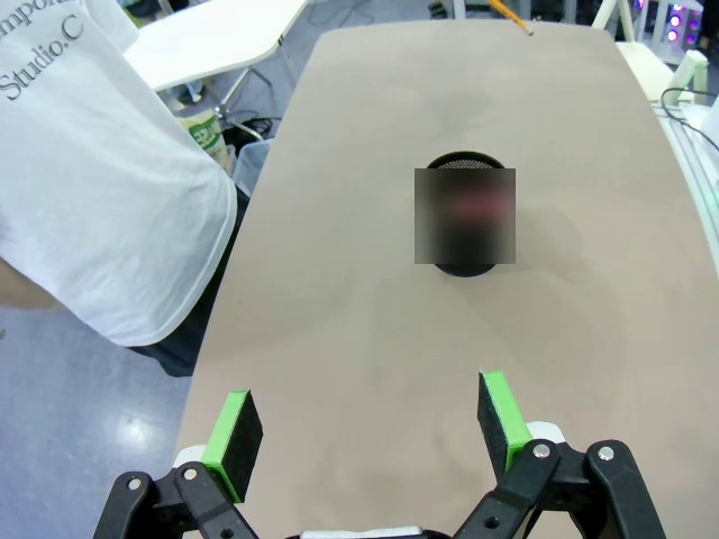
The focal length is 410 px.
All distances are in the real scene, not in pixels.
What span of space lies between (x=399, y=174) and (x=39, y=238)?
46.0cm

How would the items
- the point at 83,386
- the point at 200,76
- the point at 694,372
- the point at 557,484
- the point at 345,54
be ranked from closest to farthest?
the point at 557,484 → the point at 694,372 → the point at 345,54 → the point at 200,76 → the point at 83,386

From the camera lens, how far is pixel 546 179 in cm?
45.7

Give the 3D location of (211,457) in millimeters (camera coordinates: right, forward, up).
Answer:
(-46, 111, -54)

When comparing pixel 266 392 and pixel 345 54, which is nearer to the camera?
pixel 266 392

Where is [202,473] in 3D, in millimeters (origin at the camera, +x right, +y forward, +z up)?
(-44, 100, -54)

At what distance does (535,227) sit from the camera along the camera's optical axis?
16.84 inches

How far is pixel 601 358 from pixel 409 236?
0.807 ft

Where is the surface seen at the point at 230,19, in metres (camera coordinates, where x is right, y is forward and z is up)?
(-0.371, 0.956, 0.740)

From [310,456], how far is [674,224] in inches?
19.28

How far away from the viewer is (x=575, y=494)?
0.086 metres

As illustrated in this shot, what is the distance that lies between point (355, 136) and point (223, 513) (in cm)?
54.2

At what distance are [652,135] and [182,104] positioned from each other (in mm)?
3002

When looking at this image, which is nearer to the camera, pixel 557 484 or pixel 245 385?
pixel 557 484

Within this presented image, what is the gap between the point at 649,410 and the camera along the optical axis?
1.001 ft

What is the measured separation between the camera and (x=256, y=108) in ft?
7.541

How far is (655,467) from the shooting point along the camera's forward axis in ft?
0.911

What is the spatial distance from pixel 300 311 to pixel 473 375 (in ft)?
0.637

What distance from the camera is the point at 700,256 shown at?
1.187 ft

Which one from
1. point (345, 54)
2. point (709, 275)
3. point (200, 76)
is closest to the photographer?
point (709, 275)

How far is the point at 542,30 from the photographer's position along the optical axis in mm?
627

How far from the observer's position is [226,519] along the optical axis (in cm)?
8.4
